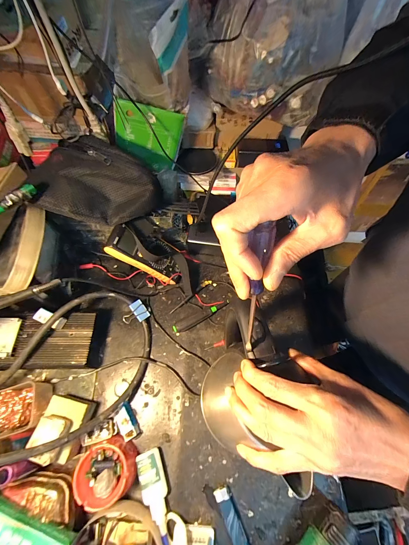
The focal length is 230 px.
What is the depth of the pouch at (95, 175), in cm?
39.8
